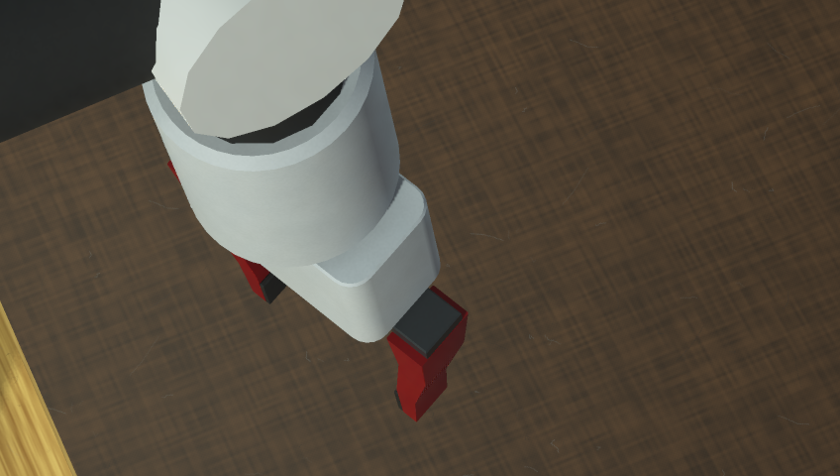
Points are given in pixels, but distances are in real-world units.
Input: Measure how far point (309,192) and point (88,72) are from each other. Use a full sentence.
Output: The direct distance between point (309,192) and point (88,72) works out to 4.8 inches.
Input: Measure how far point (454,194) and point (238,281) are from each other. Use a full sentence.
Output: The direct distance between point (454,194) and point (238,281) works out to 6.8 inches.
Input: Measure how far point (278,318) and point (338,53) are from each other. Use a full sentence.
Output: The direct distance between point (278,318) and point (338,53) works out to 62.0 inches.
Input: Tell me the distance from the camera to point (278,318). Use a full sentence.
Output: Point (278,318) has a depth from the camera of 92.0 inches.
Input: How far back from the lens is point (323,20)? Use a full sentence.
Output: Point (323,20) has a depth from the camera of 29.6 inches.
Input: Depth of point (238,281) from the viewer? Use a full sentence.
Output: The image puts point (238,281) at a depth of 92.6 inches.
